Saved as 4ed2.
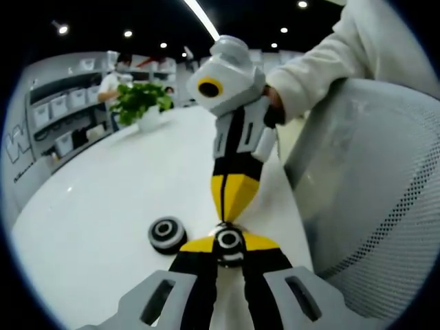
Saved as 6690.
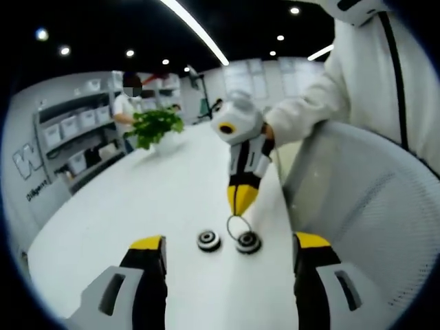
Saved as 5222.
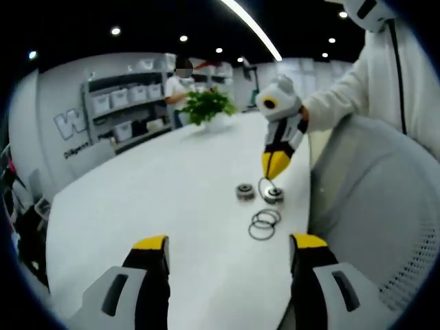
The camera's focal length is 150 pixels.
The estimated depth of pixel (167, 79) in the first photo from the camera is 3.58 meters.
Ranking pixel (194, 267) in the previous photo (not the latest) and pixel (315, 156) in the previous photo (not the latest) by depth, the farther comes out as pixel (315, 156) in the previous photo (not the latest).
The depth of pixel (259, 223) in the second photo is 0.27 meters.
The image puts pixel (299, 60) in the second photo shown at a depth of 3.70 meters.
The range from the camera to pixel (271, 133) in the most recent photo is 0.27 meters.
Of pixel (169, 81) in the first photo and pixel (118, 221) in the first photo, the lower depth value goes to pixel (118, 221) in the first photo.
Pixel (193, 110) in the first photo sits 1.26 meters from the camera.
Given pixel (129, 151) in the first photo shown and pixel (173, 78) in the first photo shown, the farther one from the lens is pixel (173, 78) in the first photo shown.
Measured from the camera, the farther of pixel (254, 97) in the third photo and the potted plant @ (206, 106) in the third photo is pixel (254, 97) in the third photo.
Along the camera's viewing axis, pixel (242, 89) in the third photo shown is 4.69 meters out.
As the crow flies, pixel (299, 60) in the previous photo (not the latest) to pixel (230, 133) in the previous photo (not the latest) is 5.86 meters.
